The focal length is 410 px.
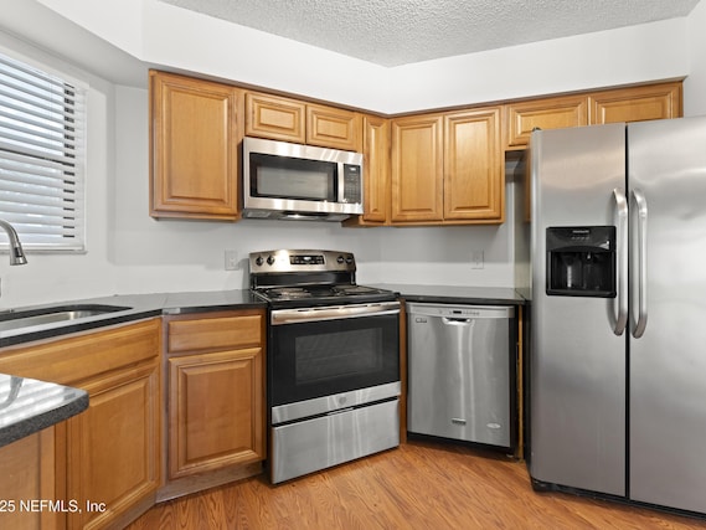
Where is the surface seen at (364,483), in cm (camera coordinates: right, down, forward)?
(6, 112, 211)

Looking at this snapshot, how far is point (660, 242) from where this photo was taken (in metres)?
1.78

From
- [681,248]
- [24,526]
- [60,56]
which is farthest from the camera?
[60,56]

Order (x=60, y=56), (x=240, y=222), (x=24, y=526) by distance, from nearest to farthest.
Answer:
(x=24, y=526) < (x=60, y=56) < (x=240, y=222)

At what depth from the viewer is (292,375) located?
2.13 m

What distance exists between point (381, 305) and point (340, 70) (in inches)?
61.3

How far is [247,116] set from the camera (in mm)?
2396

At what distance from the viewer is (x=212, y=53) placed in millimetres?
2275

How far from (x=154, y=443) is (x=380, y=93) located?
96.1 inches

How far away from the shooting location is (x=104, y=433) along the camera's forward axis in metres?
1.63

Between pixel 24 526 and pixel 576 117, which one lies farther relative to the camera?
pixel 576 117

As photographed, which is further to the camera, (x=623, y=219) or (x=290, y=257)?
(x=290, y=257)

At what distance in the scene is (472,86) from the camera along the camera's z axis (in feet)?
8.62

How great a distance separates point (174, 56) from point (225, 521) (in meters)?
2.27

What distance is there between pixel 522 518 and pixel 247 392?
4.62 ft

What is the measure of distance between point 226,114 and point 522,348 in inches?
83.5

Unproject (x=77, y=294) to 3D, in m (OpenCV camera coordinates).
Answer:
(-1.44, 0.16, 2.21)

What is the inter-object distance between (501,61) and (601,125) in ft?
3.10

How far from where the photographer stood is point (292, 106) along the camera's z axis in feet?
8.29

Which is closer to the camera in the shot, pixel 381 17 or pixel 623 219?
pixel 623 219

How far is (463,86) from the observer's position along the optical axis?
2.65 meters

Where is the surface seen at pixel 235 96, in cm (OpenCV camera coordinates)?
(-67, -96, 237)

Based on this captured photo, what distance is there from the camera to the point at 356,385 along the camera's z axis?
2319mm
